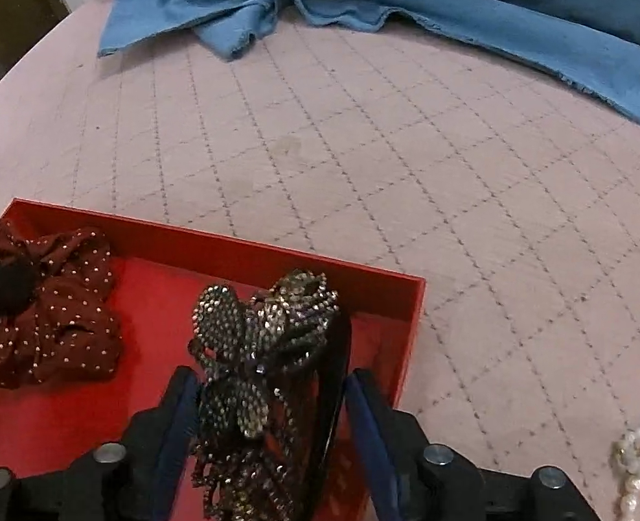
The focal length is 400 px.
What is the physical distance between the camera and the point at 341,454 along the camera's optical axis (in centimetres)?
13.6

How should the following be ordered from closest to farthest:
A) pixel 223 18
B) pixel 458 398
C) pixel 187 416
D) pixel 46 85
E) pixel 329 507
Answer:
pixel 187 416
pixel 329 507
pixel 458 398
pixel 223 18
pixel 46 85

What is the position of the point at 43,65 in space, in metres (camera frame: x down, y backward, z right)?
(-0.272, -0.395, -0.364)

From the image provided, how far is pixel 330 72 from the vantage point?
276 mm

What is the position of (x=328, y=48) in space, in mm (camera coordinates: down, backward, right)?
(-175, -297, 12)

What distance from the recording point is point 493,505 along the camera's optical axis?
2.56 inches

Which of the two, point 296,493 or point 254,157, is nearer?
point 296,493

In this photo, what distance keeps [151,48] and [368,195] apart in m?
0.298

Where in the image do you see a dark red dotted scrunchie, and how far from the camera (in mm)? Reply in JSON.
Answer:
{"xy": [50, 317], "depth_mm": 146}

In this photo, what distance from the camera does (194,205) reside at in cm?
21.5

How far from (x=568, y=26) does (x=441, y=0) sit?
0.114 metres

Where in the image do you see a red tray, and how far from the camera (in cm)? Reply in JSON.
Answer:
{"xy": [380, 305], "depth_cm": 15.6}

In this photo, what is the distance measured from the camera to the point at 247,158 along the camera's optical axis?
0.231 metres

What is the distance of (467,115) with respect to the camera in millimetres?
235

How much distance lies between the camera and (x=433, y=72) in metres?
0.265

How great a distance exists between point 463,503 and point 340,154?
0.642 ft

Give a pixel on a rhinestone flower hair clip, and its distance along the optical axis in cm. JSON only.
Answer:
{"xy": [258, 363], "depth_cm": 10.4}

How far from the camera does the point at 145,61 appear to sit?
327mm

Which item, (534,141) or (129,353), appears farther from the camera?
(534,141)

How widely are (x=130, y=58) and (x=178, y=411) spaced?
384 millimetres
